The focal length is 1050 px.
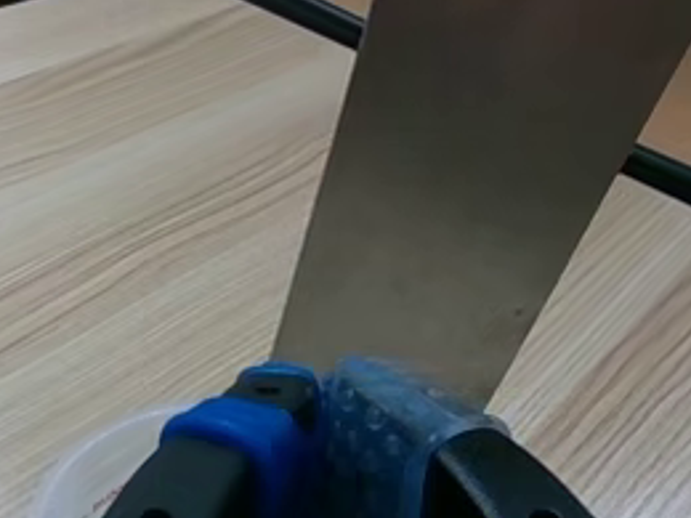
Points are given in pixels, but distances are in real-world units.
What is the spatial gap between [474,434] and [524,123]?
0.040m

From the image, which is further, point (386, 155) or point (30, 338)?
point (30, 338)

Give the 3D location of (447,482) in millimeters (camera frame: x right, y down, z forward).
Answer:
(10, 22, 100)

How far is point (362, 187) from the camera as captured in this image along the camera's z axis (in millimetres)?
130

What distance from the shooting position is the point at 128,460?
23.4 cm

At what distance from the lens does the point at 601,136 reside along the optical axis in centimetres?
13.0

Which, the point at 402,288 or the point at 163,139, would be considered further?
the point at 163,139

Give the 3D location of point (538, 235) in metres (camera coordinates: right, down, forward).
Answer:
(0.024, -0.003, 0.139)

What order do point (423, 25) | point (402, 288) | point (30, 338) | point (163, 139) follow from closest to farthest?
1. point (423, 25)
2. point (402, 288)
3. point (30, 338)
4. point (163, 139)

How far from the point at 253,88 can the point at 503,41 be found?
1.585 ft

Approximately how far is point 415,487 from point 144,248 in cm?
35.4

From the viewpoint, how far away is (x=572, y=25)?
0.118 meters

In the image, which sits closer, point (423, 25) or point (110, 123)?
point (423, 25)

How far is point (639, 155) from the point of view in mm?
617

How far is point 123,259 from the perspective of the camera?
434 millimetres

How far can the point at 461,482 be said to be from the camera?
0.322 feet

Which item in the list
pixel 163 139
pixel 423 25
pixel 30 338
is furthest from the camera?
pixel 163 139

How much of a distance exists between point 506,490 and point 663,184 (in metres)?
0.545

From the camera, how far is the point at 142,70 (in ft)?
1.917

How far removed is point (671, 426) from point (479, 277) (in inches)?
12.00

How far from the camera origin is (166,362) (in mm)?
386

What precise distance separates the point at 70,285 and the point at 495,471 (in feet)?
1.106

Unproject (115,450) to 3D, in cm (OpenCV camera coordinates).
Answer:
(-5.2, 4.4, 23.1)
